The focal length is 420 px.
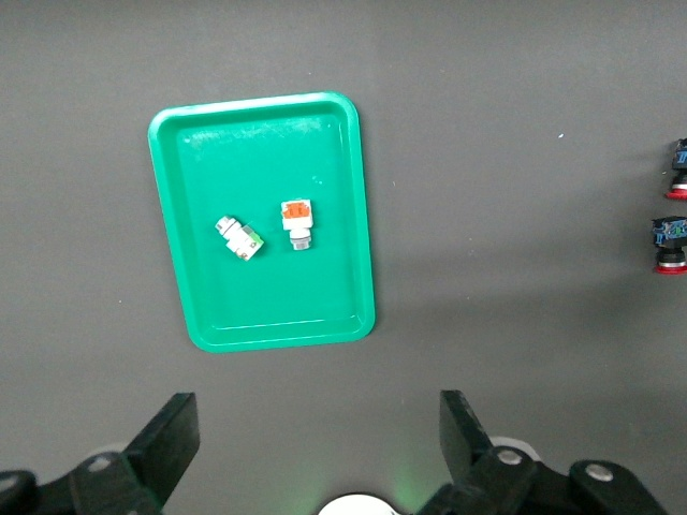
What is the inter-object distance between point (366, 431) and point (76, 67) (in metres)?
0.65

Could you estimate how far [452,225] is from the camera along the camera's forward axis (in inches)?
22.55

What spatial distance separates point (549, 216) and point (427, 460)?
0.42 metres

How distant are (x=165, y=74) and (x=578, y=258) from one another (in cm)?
60.6

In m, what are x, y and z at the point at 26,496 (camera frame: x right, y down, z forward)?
(-0.074, 0.054, 0.096)

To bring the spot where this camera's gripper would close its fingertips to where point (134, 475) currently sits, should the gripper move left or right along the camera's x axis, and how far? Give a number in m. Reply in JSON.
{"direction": "left", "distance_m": 0.042}

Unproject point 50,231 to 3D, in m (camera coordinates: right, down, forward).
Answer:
(-0.411, -0.043, 0.573)

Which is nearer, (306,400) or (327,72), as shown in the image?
(327,72)

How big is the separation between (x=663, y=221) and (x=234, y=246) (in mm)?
574

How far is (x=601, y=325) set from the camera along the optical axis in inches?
24.05

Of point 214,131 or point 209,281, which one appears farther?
point 209,281

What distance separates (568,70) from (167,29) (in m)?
0.50

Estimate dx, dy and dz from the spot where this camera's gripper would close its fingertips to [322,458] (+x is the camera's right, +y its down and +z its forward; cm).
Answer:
(-2.9, 25.5, 50.5)

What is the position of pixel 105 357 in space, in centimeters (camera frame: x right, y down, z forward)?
(-36.4, 14.4, 62.3)

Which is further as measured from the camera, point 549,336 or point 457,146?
point 549,336

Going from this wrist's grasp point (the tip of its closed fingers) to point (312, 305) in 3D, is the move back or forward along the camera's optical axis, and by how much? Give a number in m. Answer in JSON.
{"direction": "forward", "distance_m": 0.436}

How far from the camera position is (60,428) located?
65.3 cm

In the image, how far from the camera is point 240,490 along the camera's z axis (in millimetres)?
685

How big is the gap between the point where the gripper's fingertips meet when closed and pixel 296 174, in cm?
43.2

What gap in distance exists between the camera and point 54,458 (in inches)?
26.31

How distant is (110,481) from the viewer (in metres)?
0.10

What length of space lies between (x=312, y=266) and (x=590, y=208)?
391mm

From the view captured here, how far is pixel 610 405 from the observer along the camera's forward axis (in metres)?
0.65

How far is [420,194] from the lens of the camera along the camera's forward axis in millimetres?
562

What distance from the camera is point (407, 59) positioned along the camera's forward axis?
1.702 ft
